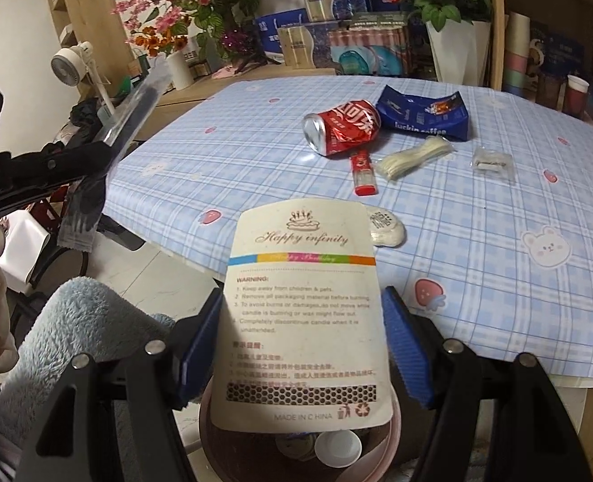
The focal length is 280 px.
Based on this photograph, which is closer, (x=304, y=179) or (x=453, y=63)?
(x=304, y=179)

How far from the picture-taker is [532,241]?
206 mm

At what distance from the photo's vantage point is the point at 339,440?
0.415 m

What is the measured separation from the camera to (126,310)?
344 millimetres

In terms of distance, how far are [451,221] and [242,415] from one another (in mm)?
257

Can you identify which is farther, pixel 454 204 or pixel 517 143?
pixel 517 143

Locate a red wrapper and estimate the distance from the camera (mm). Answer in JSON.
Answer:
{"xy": [364, 173], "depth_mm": 314}

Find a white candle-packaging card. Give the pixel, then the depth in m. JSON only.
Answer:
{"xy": [300, 317], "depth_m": 0.105}

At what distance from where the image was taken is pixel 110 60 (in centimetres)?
131.7

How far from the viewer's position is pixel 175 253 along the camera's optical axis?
0.339 m

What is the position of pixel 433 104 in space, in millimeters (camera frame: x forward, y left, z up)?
(399, -240, 237)

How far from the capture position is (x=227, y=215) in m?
0.325

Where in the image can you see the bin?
(224, 452)

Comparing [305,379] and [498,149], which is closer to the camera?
[305,379]

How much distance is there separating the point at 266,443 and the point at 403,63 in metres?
0.900

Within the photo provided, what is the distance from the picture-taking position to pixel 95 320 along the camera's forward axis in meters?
0.272

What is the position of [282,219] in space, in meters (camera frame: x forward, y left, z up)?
(0.137, 0.007, 0.010)

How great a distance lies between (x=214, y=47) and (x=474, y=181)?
1315 millimetres

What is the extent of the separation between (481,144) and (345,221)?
0.338 m

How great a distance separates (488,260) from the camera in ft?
0.690
